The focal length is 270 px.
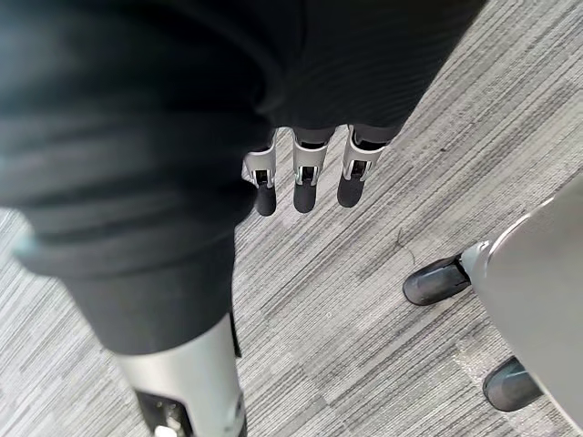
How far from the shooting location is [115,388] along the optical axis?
2.554ft

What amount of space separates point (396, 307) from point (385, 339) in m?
0.068

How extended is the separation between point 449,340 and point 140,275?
60.6cm

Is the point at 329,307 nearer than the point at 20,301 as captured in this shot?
Yes

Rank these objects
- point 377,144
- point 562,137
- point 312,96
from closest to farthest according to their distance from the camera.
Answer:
1. point 312,96
2. point 377,144
3. point 562,137

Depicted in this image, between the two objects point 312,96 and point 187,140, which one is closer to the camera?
point 187,140

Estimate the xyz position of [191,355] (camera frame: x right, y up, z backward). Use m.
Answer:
(-0.021, -0.028, -0.062)

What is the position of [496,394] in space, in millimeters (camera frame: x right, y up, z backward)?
(369, -289, -475)

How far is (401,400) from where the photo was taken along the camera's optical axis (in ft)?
1.753

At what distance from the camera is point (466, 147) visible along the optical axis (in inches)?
20.97

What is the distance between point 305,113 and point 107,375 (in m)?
0.998

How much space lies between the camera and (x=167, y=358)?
0.060 metres

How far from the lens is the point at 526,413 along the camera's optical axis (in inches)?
18.43

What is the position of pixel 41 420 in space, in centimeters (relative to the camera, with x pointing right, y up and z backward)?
(-81.1, -63.7, -89.0)

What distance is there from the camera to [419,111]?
0.563 meters

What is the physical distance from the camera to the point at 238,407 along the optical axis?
7.4 cm

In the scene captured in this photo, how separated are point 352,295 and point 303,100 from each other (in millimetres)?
550

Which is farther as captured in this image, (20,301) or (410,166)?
(20,301)

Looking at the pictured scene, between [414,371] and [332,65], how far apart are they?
61.0 centimetres

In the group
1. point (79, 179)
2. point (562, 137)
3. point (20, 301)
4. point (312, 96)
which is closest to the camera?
point (79, 179)

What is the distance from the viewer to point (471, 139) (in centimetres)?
53.1

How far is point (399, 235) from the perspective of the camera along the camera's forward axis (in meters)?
0.557

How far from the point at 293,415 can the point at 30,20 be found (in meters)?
0.718
